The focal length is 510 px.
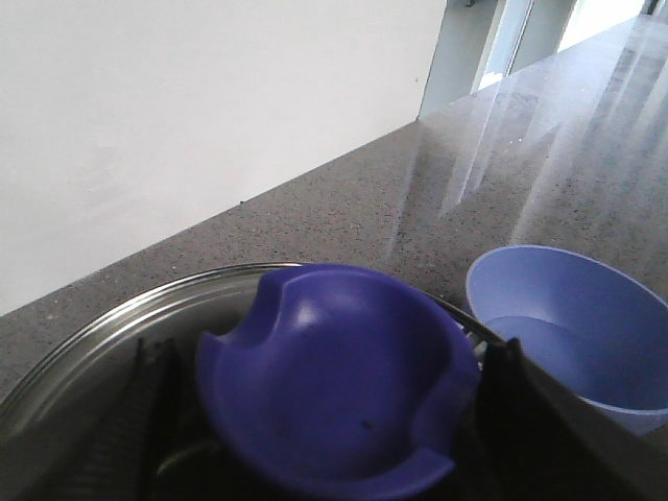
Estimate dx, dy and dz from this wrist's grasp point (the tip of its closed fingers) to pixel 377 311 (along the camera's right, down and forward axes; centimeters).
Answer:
(1.1, -1.3, 1.0)

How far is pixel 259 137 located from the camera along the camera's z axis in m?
0.474

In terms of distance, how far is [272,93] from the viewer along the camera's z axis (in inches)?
18.12

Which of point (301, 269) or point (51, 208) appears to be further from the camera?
point (51, 208)

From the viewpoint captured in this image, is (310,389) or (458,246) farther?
(458,246)

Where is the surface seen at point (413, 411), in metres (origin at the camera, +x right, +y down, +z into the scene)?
(0.017, 0.038, 0.108)

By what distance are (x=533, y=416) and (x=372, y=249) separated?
375mm

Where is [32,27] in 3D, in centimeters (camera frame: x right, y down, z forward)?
(-16.2, -10.9, 27.9)

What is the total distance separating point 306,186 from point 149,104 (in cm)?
20.7

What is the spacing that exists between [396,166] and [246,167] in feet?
0.660

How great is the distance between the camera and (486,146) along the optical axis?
2.288 feet

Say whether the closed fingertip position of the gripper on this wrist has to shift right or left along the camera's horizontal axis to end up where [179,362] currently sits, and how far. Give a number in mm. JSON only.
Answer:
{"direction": "left", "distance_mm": 32}

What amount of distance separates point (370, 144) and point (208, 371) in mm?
563

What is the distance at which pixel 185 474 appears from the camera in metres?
0.137

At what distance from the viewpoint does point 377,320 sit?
0.412 ft

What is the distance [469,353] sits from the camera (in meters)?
0.116

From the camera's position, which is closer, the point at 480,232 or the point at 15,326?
the point at 15,326

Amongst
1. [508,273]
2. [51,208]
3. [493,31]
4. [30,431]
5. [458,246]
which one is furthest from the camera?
[493,31]

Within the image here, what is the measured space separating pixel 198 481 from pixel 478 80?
1.667 metres

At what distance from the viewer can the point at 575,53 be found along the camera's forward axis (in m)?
1.214

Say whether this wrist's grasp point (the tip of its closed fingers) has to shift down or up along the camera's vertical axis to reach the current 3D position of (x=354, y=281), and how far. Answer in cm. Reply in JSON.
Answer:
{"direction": "up", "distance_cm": 2.0}

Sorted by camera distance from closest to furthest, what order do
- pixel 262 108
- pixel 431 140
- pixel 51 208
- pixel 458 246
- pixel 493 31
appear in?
1. pixel 51 208
2. pixel 262 108
3. pixel 458 246
4. pixel 431 140
5. pixel 493 31

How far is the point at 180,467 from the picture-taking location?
137 millimetres

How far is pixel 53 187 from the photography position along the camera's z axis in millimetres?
330

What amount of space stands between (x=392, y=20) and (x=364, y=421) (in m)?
0.541

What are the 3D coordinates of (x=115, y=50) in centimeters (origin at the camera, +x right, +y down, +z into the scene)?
(-13.6, -11.1, 32.3)

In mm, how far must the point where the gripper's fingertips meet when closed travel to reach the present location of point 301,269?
27
